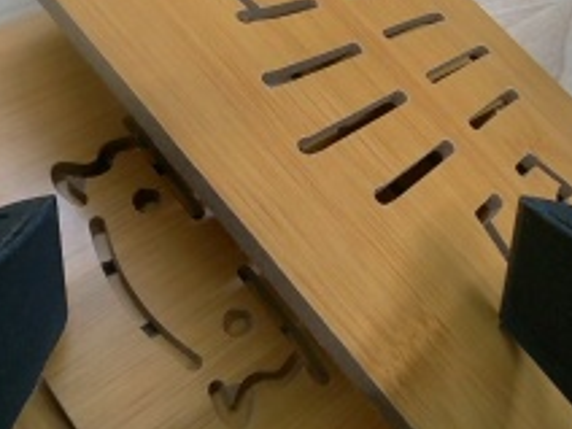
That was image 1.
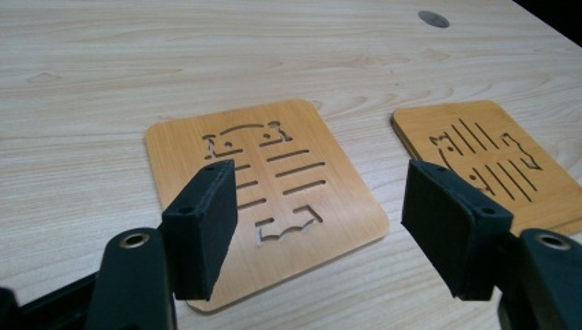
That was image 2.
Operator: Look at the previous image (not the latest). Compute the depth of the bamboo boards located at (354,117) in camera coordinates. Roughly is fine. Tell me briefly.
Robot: It's 116 millimetres away.
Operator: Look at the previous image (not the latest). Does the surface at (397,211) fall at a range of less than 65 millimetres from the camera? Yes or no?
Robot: No
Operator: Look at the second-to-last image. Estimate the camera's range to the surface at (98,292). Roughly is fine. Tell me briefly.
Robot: Roughly 111 millimetres from the viewpoint.
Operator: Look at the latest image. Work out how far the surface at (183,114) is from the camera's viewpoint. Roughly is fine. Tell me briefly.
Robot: That's 236 millimetres.
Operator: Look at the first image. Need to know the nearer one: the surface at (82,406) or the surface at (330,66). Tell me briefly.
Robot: The surface at (82,406) is the nearer one.
